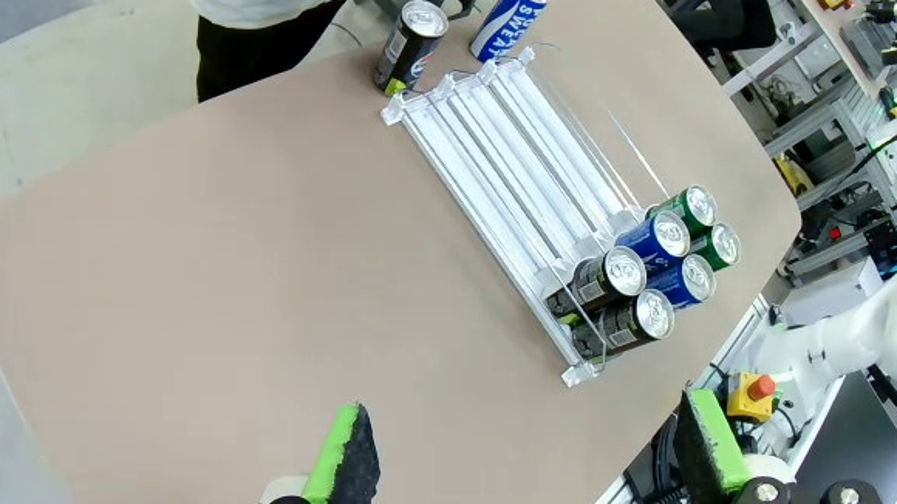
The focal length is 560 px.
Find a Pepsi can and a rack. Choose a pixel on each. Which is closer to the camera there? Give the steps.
Pepsi can: at (661, 238), depth ~ 55.6 cm
Rack: at (523, 167), depth ~ 68.3 cm
Depths: 55.6 < 68.3
Closer: Pepsi can
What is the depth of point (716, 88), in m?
1.005
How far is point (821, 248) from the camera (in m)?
2.327
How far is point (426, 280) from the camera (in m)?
0.579
